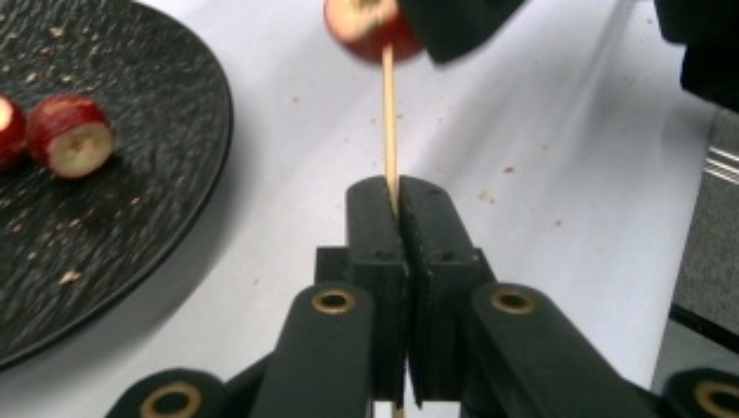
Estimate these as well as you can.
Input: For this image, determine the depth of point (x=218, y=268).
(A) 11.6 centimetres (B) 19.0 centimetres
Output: (B) 19.0 centimetres
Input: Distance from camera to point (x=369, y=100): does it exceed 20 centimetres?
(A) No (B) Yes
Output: (B) Yes
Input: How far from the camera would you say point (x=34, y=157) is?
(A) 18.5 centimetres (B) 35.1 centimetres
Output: (A) 18.5 centimetres
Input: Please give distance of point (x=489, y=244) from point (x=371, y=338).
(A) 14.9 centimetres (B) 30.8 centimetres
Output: (A) 14.9 centimetres
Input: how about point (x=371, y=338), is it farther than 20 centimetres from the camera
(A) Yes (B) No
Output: (B) No
